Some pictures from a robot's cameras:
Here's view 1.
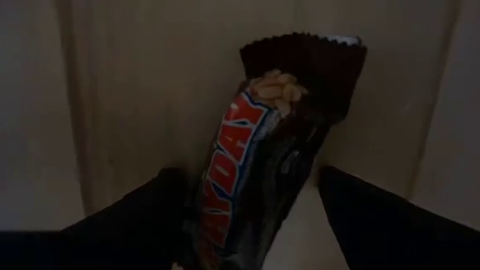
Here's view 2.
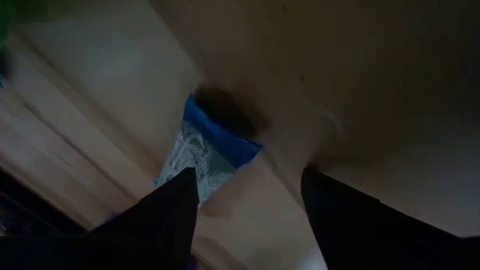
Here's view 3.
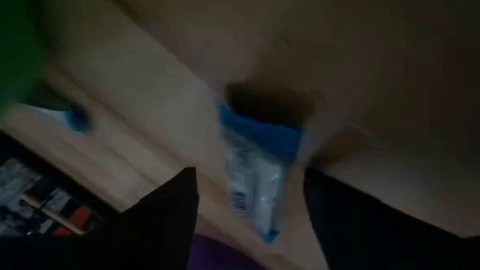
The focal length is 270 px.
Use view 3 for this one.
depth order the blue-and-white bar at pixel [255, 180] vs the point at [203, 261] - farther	The point at [203, 261]
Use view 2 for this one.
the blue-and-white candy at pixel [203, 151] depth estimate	0.110 meters
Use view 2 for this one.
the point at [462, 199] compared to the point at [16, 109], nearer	The point at [462, 199]
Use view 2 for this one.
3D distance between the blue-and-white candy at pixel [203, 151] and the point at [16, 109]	0.165 meters
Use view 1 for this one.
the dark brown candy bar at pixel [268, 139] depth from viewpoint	0.081 meters
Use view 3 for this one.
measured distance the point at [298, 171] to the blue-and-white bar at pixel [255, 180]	0.019 meters
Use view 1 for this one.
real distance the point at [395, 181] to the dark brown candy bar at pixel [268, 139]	0.072 meters
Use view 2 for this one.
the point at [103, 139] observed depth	0.164 meters
